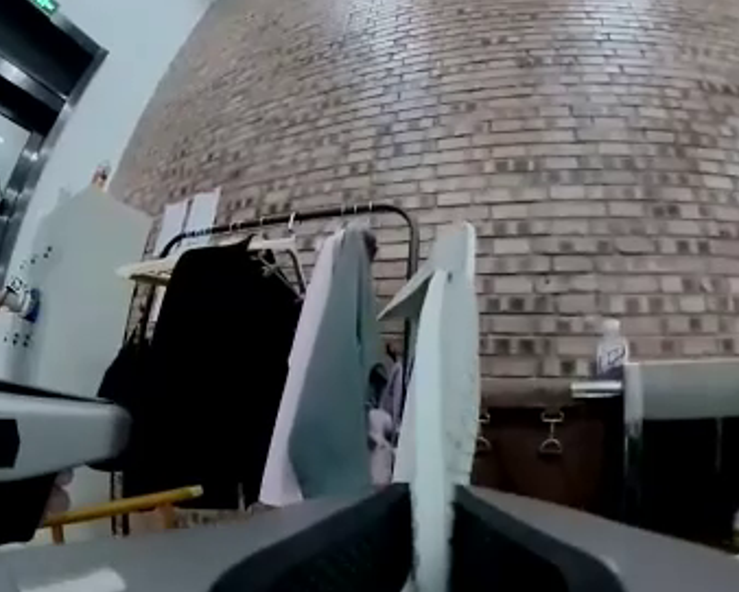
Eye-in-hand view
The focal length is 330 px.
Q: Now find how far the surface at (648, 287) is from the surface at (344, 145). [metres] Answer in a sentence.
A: The vector from the surface at (344, 145) to the surface at (648, 287) has a length of 1.22 meters.
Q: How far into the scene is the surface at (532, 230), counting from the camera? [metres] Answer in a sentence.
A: The distance between the camera and the surface at (532, 230) comes out to 0.92 meters.
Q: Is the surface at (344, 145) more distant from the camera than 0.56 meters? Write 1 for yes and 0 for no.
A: 1
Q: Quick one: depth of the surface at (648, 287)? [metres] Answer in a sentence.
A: The image puts the surface at (648, 287) at a depth of 0.74 meters.
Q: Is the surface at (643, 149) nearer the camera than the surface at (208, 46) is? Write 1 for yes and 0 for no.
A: 1
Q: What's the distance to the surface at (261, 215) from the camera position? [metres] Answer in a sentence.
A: The image puts the surface at (261, 215) at a depth of 1.38 meters.
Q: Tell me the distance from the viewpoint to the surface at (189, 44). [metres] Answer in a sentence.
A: Relative to the camera, the surface at (189, 44) sits at a depth of 2.53 meters.
